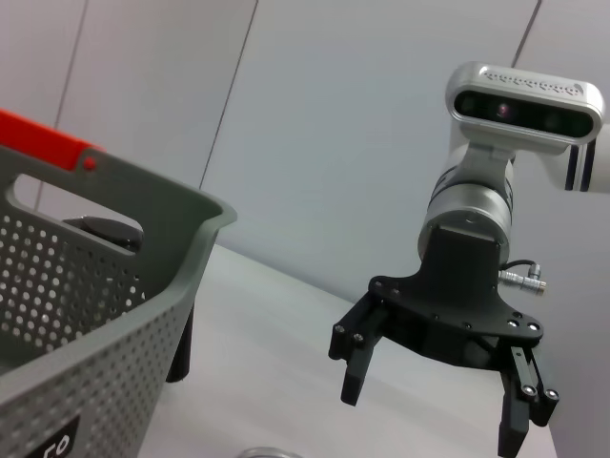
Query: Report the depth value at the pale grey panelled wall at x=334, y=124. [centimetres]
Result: Roughly 87.3 centimetres.
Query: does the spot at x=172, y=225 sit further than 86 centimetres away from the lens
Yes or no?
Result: No
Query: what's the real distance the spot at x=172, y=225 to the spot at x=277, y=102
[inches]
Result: approx 20.8 inches
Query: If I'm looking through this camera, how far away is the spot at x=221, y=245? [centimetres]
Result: About 80.7 centimetres from the camera.
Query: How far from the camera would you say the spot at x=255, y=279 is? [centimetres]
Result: That's 72.0 centimetres.
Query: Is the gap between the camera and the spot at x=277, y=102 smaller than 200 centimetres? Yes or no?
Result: Yes
